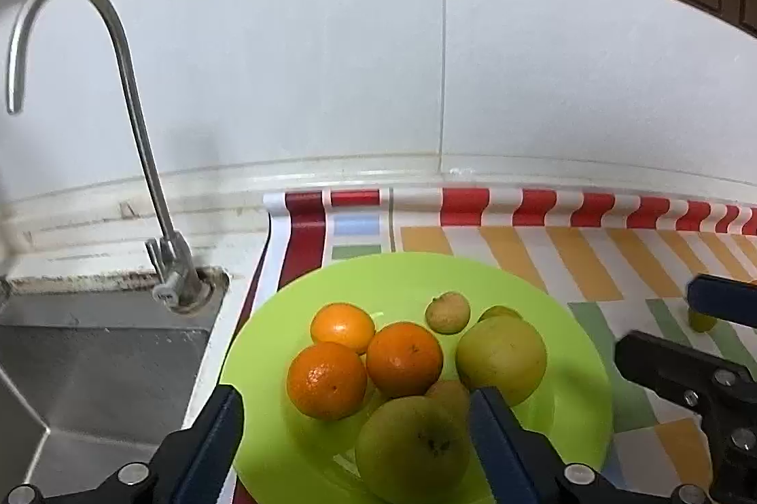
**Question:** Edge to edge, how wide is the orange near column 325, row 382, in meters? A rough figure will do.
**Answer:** 0.04 meters

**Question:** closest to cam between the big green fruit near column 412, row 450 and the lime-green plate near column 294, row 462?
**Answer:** The big green fruit

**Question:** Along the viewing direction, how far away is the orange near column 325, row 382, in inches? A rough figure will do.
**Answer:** 8 inches

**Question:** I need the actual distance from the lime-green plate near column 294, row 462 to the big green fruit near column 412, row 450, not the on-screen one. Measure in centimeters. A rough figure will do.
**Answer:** 6 centimeters

